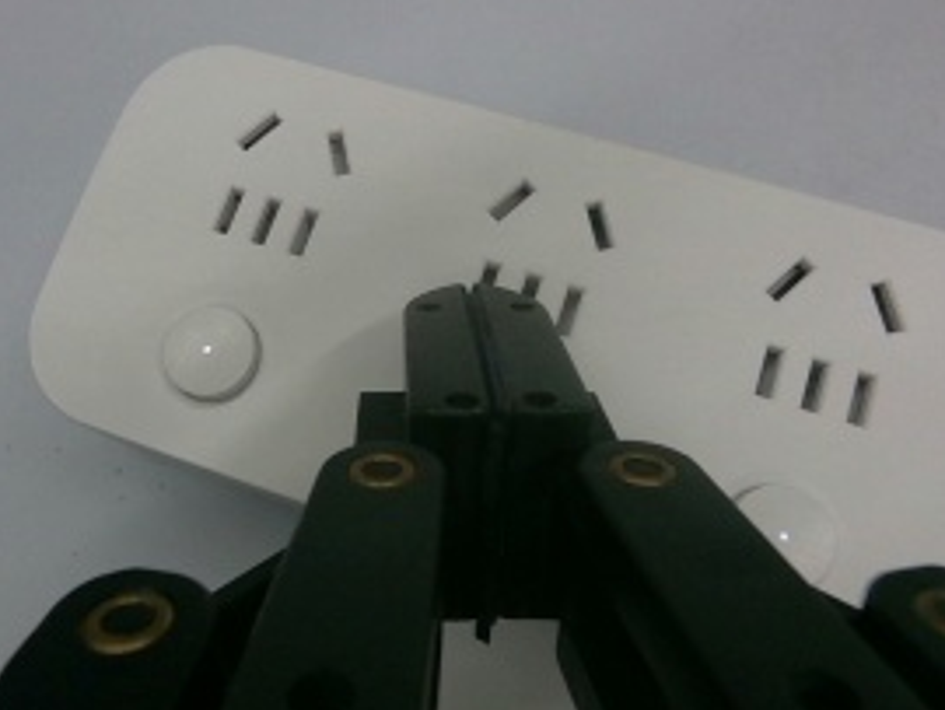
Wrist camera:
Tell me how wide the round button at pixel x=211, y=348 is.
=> 0.6 inches
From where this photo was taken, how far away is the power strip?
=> 4.2 inches
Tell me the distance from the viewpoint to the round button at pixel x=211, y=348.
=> 4.5 inches
